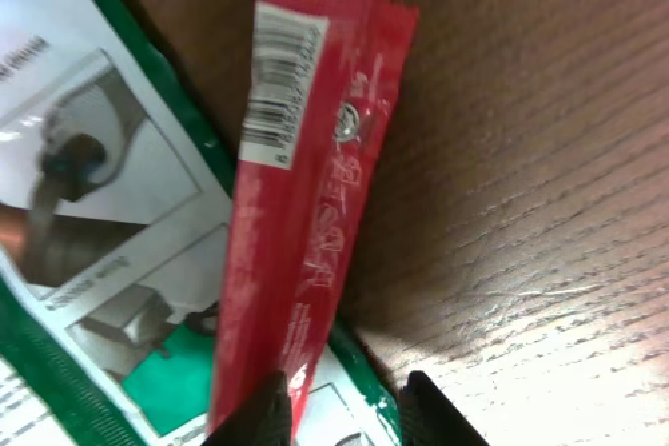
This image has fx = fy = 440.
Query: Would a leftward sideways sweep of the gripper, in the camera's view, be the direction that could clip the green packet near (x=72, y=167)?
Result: Yes
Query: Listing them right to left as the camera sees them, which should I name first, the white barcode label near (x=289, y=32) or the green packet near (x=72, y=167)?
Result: The white barcode label
